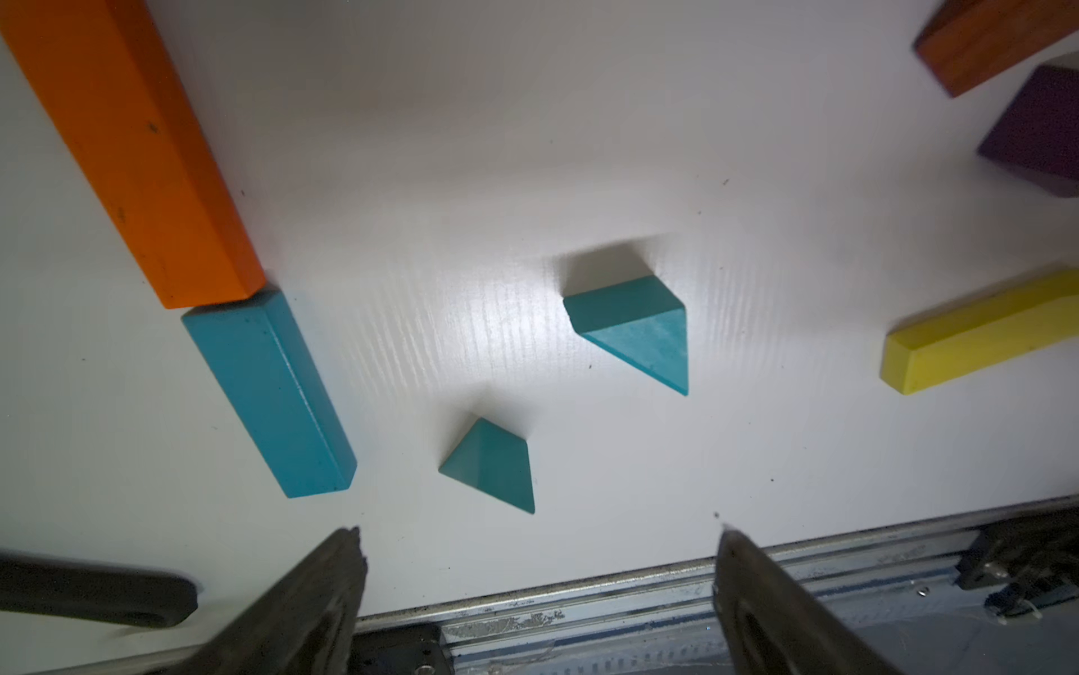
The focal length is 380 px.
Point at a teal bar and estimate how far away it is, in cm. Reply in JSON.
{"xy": [268, 391], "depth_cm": 14.8}
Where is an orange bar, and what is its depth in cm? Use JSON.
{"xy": [134, 147], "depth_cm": 10.7}
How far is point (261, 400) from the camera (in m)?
0.149
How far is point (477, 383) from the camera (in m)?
0.174
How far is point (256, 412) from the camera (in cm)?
15.2
